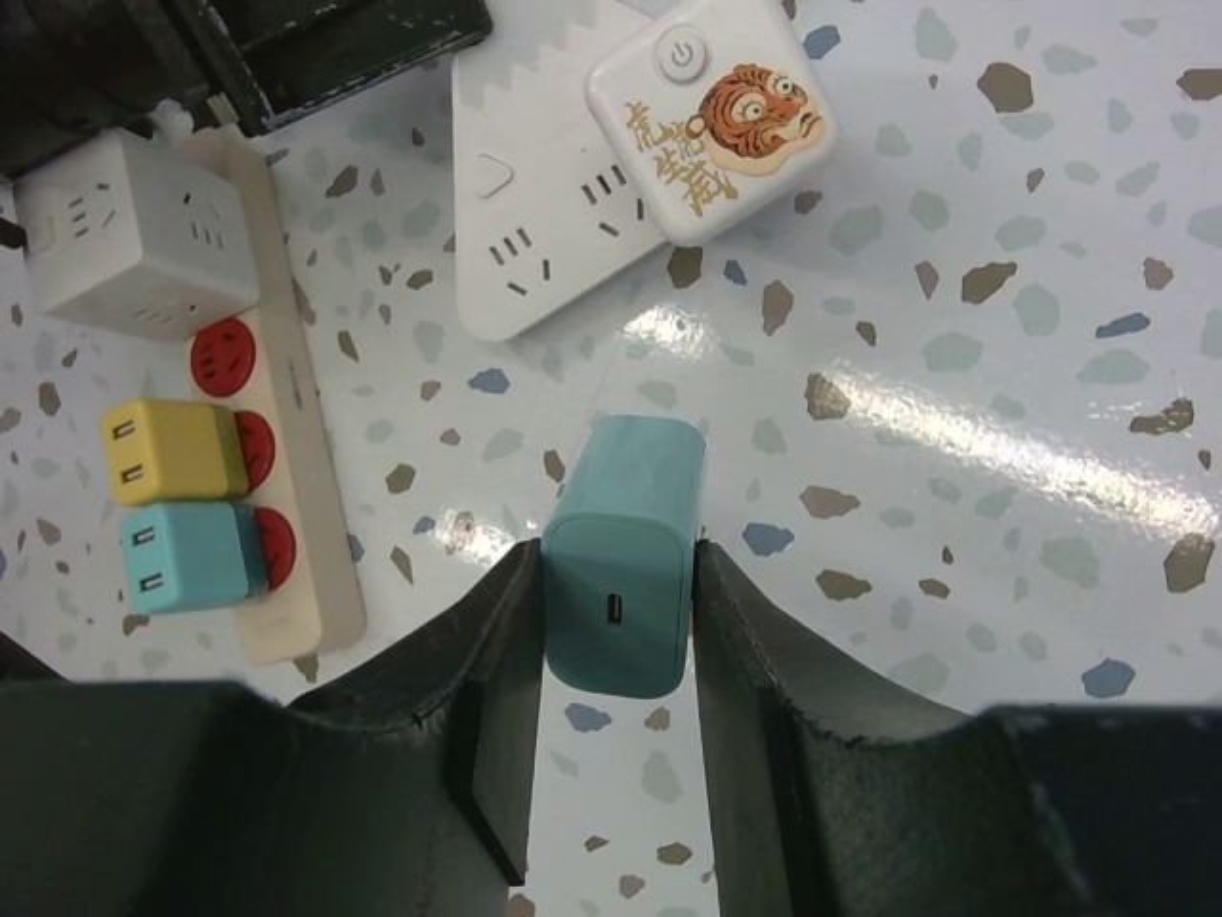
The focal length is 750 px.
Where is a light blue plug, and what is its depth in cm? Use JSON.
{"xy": [621, 533], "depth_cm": 12.9}
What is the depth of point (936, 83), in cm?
27.5
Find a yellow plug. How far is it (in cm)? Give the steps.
Pixel: (172, 449)
Edge pixels: (171, 402), (178, 499)
Size in pixels = √((178 - 171)² + (499 - 402)²) = 97 px
True size ≈ 4.0 cm
Depth = focal length × true size / size in pixels = 750 × 4.0 / 97 = 30.9 cm
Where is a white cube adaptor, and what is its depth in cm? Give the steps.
Pixel: (138, 249)
Edge pixels: (116, 130), (154, 338)
Size in pixels = √((154 - 116)² + (338 - 130)²) = 211 px
True size ≈ 8.5 cm
Depth = focal length × true size / size in pixels = 750 × 8.5 / 211 = 30.2 cm
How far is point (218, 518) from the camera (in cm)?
30.0
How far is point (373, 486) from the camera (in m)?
0.342
